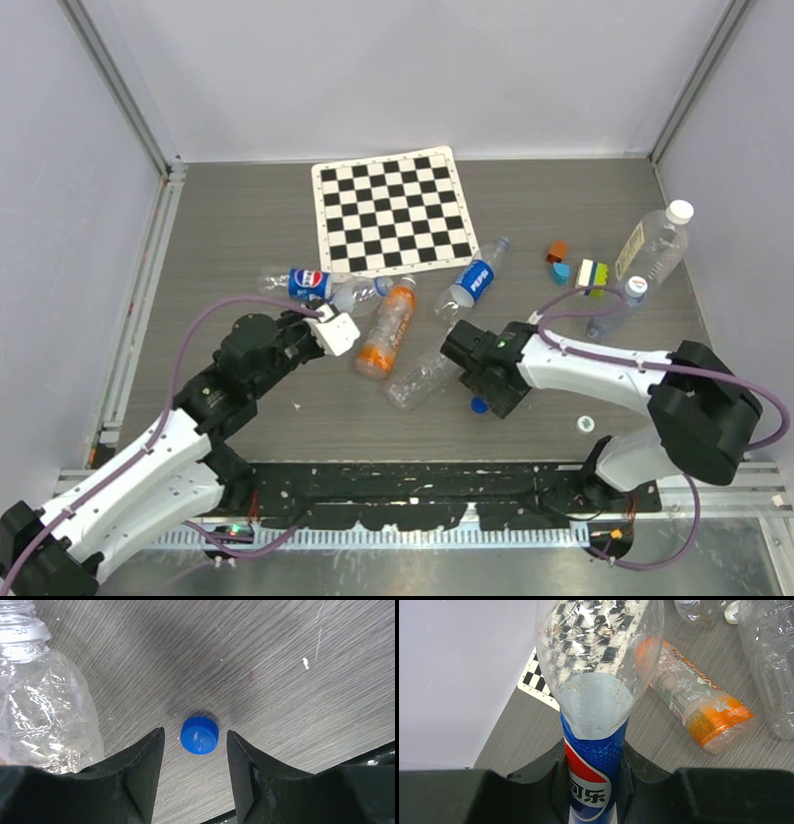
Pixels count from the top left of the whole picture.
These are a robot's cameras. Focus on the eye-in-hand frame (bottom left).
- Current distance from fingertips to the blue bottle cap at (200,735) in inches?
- That's about 0.2 inches.
